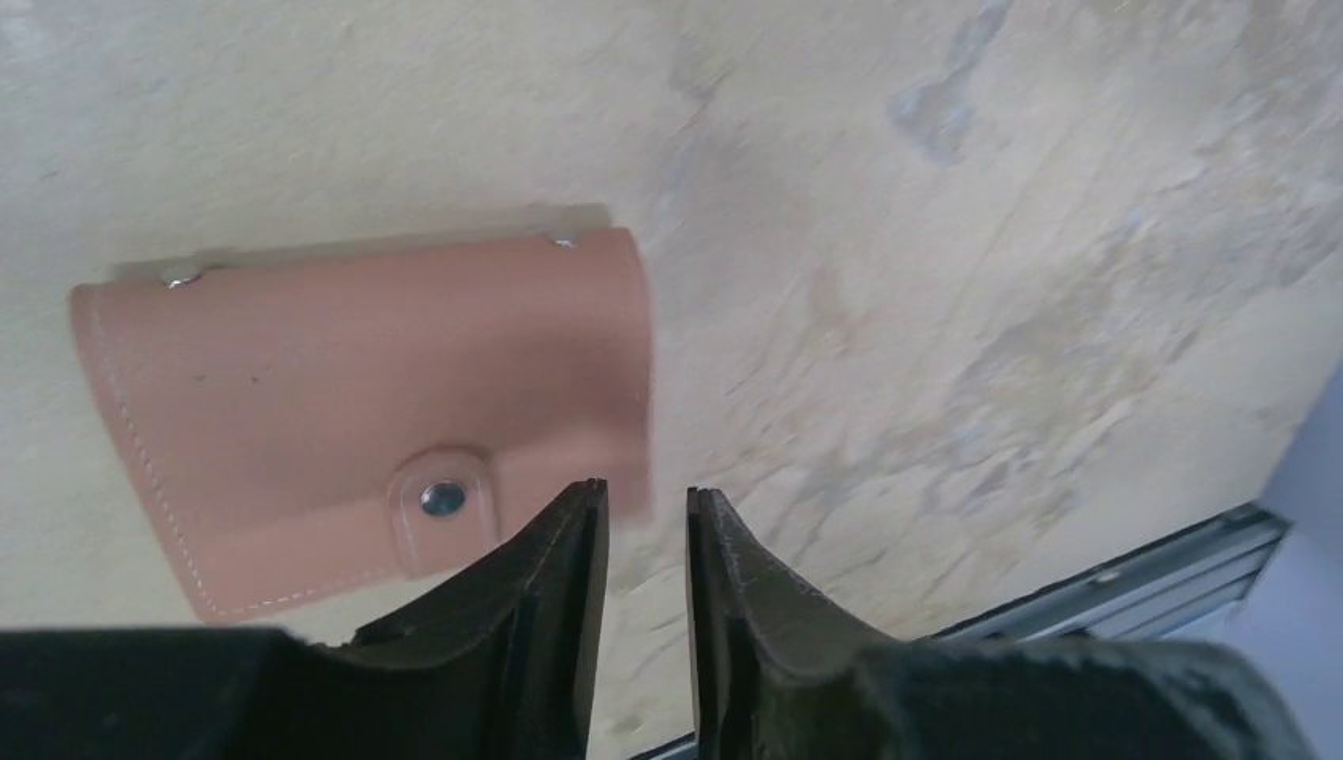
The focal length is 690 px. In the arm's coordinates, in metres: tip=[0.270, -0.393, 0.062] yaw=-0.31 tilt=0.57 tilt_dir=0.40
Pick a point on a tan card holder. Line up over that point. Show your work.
Tan card holder: at (357, 404)
Where the gripper would land: (604, 437)
Gap right in the picture: about -0.052 m
Gap up in the picture: about 0.021 m
Picture right, in the arm's axes = (cos(yaw), sin(yaw)) = (cos(-0.31), sin(-0.31)) = (0.952, -0.305)
Picture up, in the arm's axes = (-sin(yaw), cos(yaw)) = (0.305, 0.952)
Move = gap right * picture right + gap up * picture up = -0.052 * (0.952, -0.305) + 0.021 * (0.305, 0.952) = (-0.043, 0.036) m
Target = tip + move = (0.270, -0.393) + (-0.043, 0.036) = (0.227, -0.357) m
Length of the move = sqrt((-0.043)^2 + 0.036^2) = 0.056 m
Lined up to begin with (within 0.02 m)? 0.056 >= 0.02, so no
